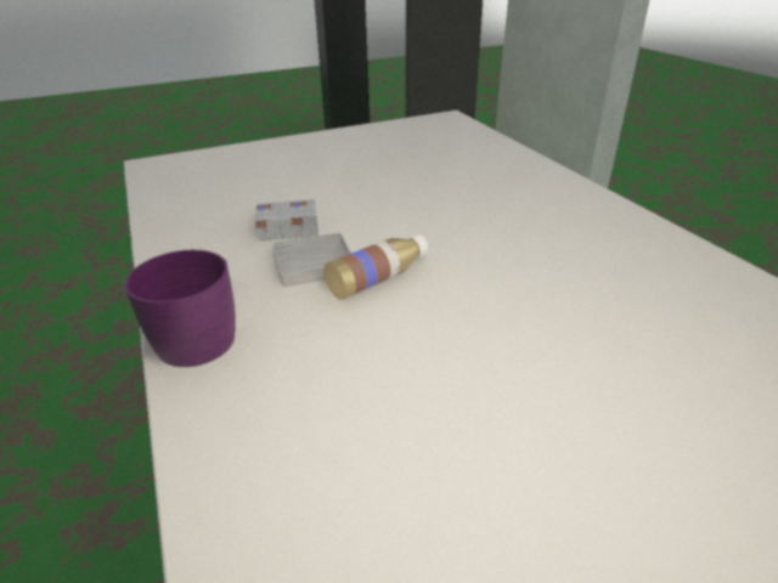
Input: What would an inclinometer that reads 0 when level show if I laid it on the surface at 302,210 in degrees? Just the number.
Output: 1
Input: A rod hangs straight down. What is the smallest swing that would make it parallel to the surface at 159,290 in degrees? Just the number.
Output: 3
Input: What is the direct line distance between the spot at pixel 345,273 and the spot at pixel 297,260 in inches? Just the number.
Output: 5.3
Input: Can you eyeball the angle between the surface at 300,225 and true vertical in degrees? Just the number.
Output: 0
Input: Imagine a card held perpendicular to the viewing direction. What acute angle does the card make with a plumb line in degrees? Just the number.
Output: 35
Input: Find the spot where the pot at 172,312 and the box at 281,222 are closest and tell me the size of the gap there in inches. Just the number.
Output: 7.3
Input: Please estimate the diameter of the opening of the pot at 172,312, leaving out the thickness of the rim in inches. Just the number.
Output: 3.8
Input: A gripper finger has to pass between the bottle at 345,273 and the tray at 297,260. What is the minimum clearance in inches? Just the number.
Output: 0.2
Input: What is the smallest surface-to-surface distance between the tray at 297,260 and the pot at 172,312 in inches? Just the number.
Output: 3.5
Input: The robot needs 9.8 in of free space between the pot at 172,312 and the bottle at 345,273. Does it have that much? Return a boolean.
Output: False
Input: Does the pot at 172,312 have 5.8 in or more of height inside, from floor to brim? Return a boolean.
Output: False
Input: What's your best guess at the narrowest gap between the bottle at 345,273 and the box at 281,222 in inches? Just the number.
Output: 5.1
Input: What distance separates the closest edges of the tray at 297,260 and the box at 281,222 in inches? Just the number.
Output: 1.4
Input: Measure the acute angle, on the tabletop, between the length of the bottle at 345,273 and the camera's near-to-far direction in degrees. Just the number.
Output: 52
